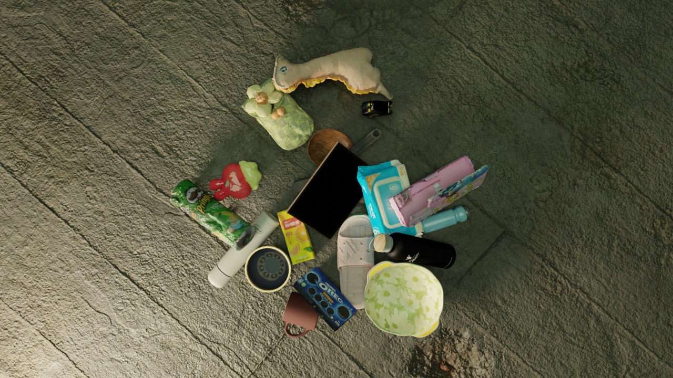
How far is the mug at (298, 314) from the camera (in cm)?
118.4
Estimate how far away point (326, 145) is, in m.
1.177
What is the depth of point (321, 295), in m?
1.150
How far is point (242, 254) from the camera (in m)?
1.176
